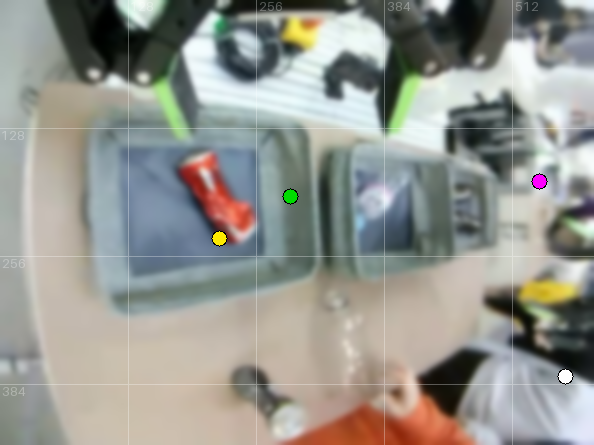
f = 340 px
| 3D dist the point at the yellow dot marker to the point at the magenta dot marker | 89.7 in |
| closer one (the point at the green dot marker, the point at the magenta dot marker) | the point at the green dot marker |
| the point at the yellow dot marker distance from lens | 18.2 in |
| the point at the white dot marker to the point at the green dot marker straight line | 40.7 in |
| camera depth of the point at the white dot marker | 28.4 in |
